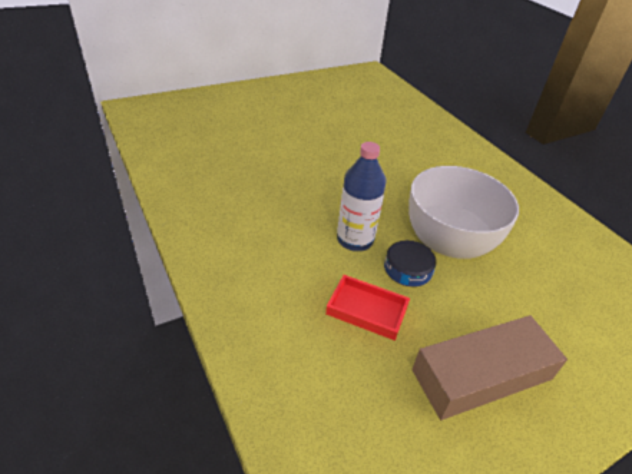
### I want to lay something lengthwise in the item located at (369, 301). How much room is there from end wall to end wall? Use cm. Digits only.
10.4

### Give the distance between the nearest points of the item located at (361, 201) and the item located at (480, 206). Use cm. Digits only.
6.3

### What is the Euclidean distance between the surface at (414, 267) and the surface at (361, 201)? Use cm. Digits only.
14.0

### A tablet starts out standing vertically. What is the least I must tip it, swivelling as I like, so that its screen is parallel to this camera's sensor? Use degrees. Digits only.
43

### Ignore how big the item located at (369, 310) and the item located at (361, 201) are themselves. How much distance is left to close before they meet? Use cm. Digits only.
7.9

